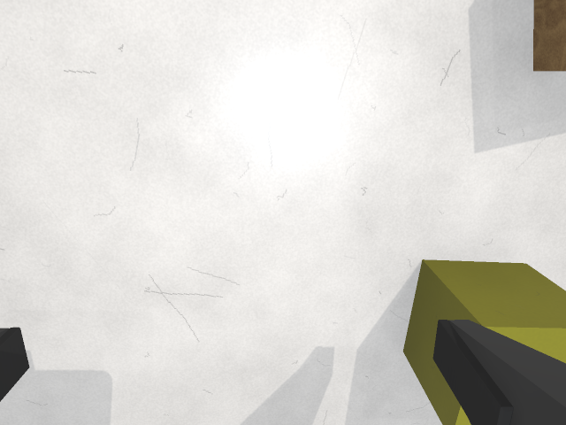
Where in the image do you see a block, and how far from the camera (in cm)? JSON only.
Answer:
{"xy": [487, 304], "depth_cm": 11.5}

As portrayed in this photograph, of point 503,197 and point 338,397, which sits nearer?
point 503,197

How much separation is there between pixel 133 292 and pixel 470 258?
0.392 ft

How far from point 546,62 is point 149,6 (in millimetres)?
114

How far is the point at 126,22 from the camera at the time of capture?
0.358 ft

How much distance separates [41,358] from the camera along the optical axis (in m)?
0.143

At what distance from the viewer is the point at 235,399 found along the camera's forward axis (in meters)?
0.156

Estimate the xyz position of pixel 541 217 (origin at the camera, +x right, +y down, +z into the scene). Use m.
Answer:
(0.091, 0.002, 0.139)

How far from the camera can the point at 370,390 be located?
0.159 metres

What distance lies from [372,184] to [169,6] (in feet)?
0.262

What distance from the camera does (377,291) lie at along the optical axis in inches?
5.67

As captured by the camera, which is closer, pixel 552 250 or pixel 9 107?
pixel 9 107

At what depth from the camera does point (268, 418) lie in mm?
160

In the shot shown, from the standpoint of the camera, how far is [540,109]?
0.126 meters

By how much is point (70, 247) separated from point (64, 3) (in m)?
0.072

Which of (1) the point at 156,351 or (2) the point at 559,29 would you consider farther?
(1) the point at 156,351

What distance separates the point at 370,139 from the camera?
0.125 m

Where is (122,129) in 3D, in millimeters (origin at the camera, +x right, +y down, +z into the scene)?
(-48, -25, 119)
